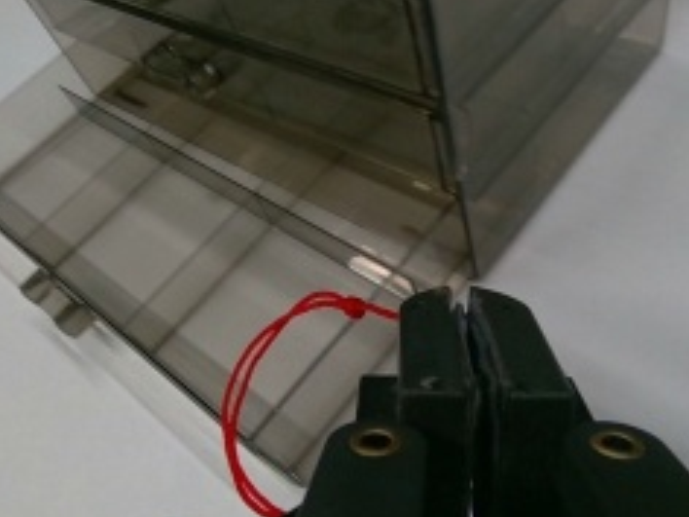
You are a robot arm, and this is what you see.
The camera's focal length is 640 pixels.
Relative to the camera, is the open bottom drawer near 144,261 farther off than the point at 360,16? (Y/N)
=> Y
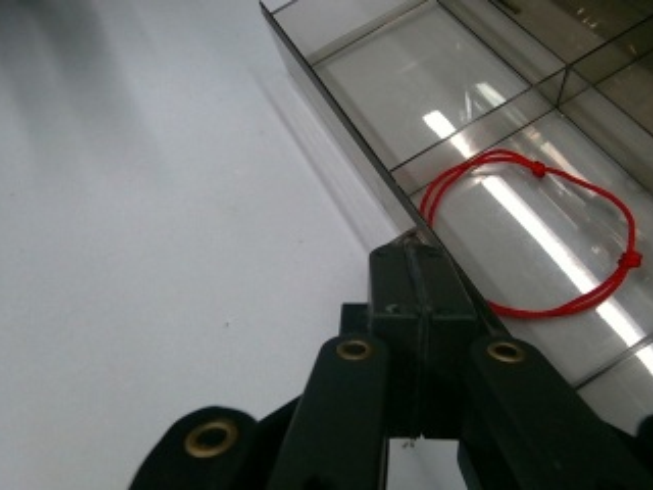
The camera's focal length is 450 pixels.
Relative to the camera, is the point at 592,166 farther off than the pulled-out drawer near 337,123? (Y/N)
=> N
